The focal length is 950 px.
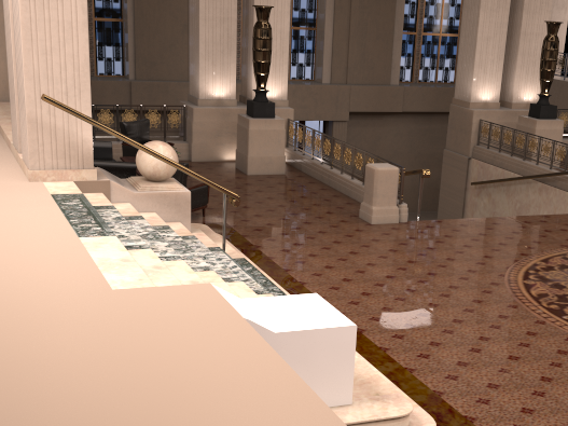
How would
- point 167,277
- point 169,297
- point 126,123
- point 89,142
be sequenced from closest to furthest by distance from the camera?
point 169,297 < point 167,277 < point 89,142 < point 126,123

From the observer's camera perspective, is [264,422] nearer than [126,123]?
Yes

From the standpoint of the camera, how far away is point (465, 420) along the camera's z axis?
7464 millimetres

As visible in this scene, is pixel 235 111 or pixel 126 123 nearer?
pixel 126 123

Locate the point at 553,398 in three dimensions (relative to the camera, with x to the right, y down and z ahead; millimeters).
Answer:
(2327, 1584, 7946)

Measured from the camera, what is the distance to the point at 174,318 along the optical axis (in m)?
6.73

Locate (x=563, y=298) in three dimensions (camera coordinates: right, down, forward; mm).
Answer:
(3234, 967, 10797)

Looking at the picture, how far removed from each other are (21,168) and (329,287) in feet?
12.9

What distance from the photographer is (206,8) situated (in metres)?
17.8

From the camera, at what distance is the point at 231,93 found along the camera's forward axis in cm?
1828

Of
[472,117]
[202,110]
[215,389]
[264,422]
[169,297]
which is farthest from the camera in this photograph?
[472,117]

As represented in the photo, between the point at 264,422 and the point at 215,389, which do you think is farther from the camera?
the point at 215,389

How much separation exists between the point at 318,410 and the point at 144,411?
97 cm

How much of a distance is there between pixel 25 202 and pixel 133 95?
14417 millimetres

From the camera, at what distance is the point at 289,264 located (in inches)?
459

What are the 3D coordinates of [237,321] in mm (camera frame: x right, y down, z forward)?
(-328, 767, 6718)

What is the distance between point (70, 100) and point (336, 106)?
615 inches

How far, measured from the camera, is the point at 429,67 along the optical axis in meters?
27.8

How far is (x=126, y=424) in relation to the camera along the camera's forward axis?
16.6 feet

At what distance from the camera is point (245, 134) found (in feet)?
56.0

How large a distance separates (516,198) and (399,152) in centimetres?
945

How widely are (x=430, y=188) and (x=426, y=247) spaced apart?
15.8 meters

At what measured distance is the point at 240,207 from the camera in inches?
572
